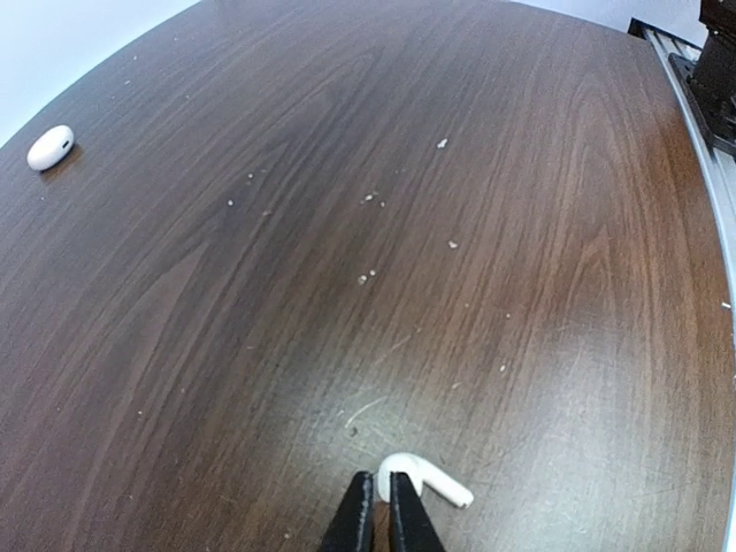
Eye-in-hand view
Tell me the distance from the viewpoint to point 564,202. 185 mm.
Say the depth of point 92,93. 326 mm.
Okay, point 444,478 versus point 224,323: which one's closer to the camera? Point 444,478.
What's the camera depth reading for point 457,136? 218 mm.
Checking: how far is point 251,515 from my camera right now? 114 mm.
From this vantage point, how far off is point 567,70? 273 mm.
